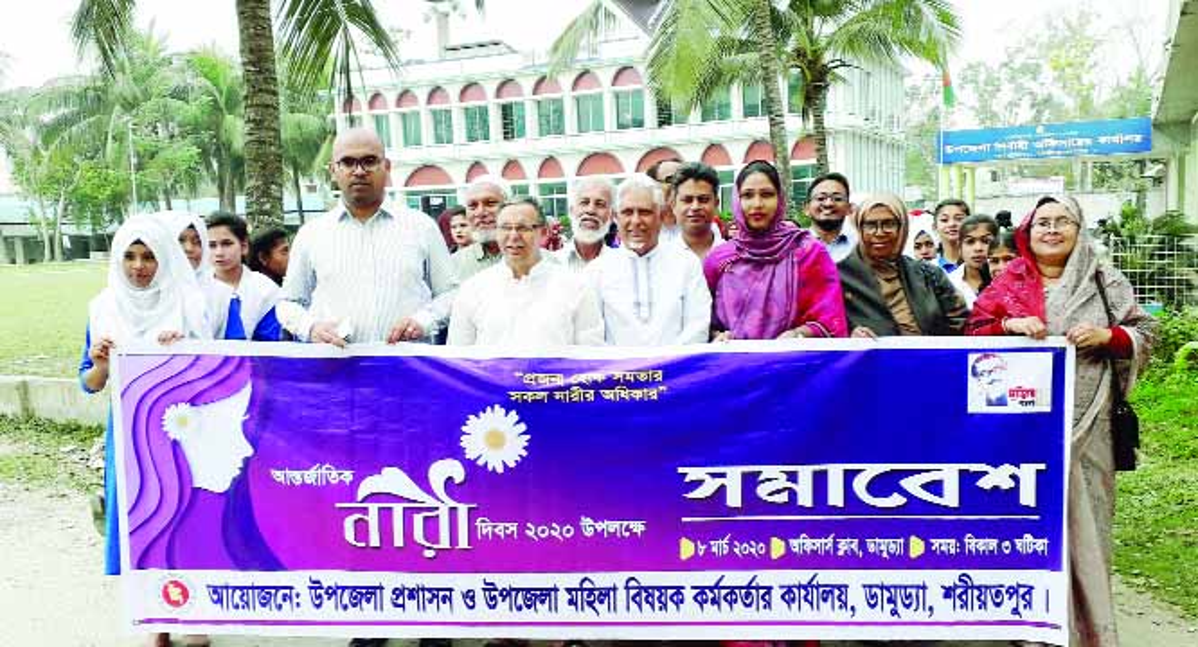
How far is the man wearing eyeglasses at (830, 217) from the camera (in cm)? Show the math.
Edge pixels: (825, 173), (835, 262)
Actual span ≈ 36.4 cm
Span in pixels = √((835 - 825)² + (262 - 173)²) = 90 px
Focal length ≈ 990 px
Distance from the camera = focal length × actual span / span in pixels = 990 × 36.4 / 90 = 400.4 cm
